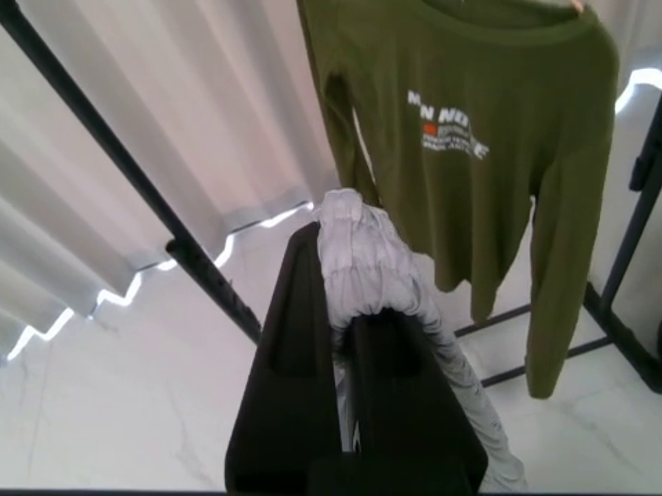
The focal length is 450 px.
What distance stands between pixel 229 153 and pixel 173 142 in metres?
0.173

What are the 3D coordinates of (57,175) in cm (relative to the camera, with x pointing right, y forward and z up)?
(-80.7, 124.4, 21.4)

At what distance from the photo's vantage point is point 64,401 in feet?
4.544

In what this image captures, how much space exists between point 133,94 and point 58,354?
98.6 cm

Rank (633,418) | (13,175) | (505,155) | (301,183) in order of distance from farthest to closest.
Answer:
(301,183) → (13,175) → (633,418) → (505,155)

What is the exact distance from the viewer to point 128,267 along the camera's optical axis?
159.9cm

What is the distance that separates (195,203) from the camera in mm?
1430

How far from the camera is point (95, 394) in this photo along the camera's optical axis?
1.373 metres

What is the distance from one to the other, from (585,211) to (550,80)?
0.141 meters

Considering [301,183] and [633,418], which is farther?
[301,183]

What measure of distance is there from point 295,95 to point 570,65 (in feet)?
3.184

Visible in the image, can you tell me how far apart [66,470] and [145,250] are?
0.737 metres

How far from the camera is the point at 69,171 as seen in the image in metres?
1.242

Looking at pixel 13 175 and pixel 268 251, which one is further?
pixel 268 251

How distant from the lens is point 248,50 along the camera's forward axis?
1.121 meters

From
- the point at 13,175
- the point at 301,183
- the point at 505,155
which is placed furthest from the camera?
the point at 301,183

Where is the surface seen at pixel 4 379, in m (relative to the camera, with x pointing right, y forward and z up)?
(-1.183, 1.506, -0.480)

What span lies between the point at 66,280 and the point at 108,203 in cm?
34.4

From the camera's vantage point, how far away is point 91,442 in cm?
127.4

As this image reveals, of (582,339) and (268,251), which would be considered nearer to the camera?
(582,339)

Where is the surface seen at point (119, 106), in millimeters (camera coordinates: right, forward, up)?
(-555, 1124, 372)

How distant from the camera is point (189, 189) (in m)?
1.399

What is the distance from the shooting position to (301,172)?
4.694 ft
